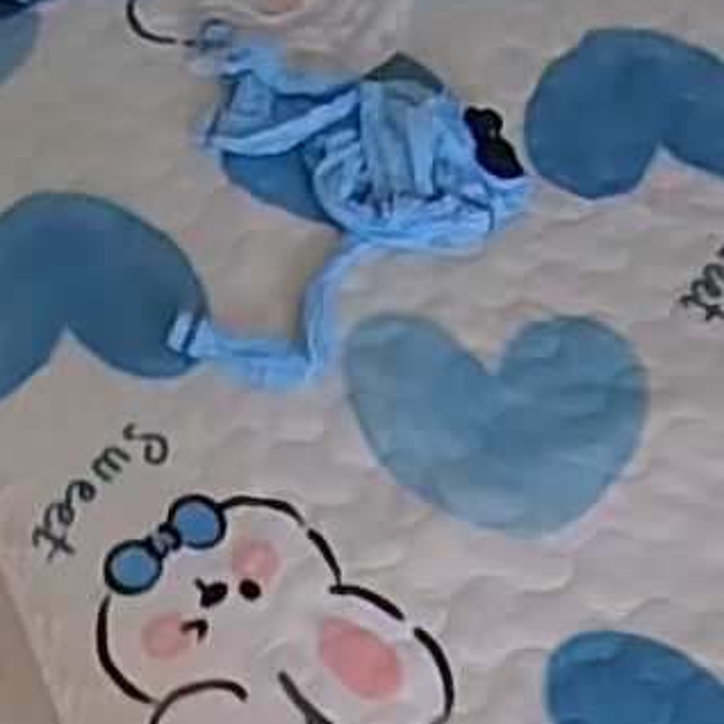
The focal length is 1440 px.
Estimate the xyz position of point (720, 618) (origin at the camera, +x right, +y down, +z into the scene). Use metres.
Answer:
(0.265, 0.190, 1.072)

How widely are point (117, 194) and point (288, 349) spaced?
9.25 inches

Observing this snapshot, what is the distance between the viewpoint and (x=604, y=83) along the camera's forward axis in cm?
142.8

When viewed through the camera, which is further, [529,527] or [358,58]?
[358,58]

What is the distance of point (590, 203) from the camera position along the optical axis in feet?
4.375

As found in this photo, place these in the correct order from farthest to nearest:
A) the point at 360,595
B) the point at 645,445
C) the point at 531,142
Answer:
the point at 531,142
the point at 645,445
the point at 360,595

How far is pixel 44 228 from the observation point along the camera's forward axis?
4.103 ft

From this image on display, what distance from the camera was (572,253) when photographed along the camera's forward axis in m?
1.293

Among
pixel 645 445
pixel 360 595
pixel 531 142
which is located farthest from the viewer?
pixel 531 142

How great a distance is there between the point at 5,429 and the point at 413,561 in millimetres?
348

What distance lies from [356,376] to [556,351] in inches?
6.73

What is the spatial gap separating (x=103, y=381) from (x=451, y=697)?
0.384 m

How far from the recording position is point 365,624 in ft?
3.424

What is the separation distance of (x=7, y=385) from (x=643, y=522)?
1.708 ft

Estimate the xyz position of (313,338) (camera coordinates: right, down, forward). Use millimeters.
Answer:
(-41, -20, 1209)

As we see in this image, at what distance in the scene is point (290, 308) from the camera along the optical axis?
1225 mm

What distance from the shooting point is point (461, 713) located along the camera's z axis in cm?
100.5

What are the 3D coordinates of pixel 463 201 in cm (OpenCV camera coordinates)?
(8.9, -14.1, 130.0)

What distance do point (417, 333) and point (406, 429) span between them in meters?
0.102

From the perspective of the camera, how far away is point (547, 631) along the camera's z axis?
1053mm

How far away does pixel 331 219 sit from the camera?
1294mm

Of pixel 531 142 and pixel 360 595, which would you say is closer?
pixel 360 595

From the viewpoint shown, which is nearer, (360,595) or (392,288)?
(360,595)
